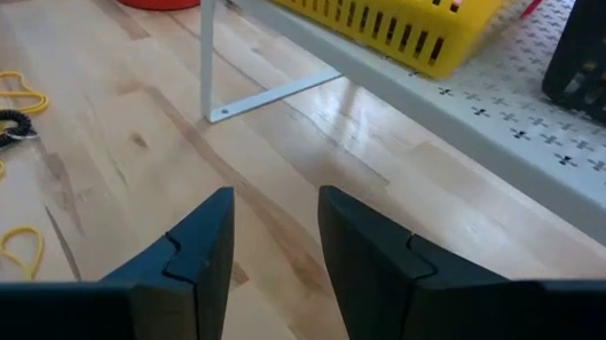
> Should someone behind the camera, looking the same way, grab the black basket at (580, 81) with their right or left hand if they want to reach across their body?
left
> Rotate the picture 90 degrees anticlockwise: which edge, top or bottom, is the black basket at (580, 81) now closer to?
top
